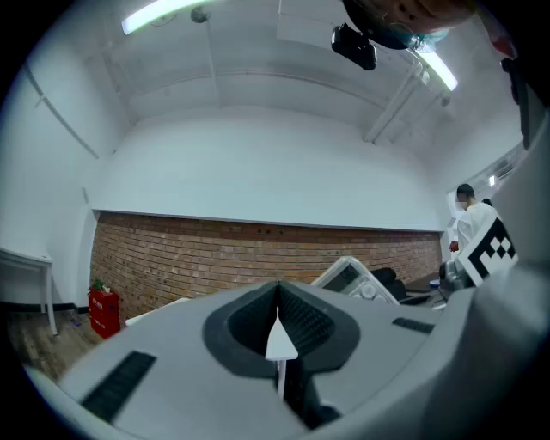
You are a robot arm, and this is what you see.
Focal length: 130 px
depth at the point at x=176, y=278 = 34.4 inches
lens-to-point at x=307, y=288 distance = 3.7 inches
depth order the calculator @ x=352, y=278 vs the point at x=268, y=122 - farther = the point at x=268, y=122
